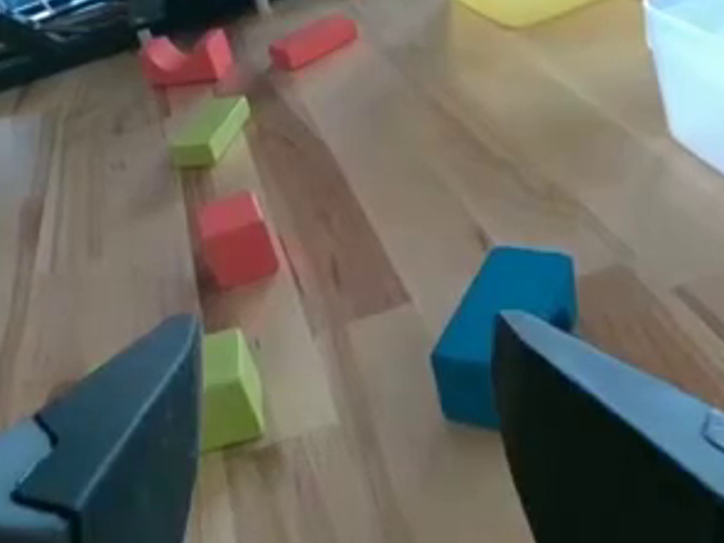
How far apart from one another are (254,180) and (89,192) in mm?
112

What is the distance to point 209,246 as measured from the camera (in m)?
0.358

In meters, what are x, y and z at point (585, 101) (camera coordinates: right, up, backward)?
(0.120, 0.093, -0.441)

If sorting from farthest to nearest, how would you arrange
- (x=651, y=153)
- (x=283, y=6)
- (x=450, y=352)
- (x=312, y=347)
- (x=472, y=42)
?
(x=283, y=6)
(x=472, y=42)
(x=651, y=153)
(x=312, y=347)
(x=450, y=352)

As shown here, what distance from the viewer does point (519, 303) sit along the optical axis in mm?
279

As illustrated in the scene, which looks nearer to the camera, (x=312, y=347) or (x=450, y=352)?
(x=450, y=352)

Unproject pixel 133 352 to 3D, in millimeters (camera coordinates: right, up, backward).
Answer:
(-27, -9, -91)

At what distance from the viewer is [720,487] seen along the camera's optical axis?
2.59 inches

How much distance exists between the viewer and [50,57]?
67.7cm

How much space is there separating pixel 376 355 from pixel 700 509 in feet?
0.828

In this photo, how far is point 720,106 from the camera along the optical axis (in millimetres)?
334

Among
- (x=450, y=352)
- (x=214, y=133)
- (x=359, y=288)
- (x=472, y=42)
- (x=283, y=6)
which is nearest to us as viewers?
(x=450, y=352)

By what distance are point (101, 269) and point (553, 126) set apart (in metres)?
0.249

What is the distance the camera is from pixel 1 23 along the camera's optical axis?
0.644 meters

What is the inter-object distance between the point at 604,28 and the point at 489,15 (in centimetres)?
8.1

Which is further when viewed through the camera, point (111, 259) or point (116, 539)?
point (111, 259)

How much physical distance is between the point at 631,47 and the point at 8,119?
0.470 m

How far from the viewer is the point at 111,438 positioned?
6.9 cm

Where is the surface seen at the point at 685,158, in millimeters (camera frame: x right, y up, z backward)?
(148, 53, -381)

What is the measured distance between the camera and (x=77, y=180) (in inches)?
19.62

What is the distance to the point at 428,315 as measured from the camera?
330mm

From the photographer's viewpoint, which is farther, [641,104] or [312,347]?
[641,104]

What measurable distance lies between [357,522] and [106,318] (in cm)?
17.4
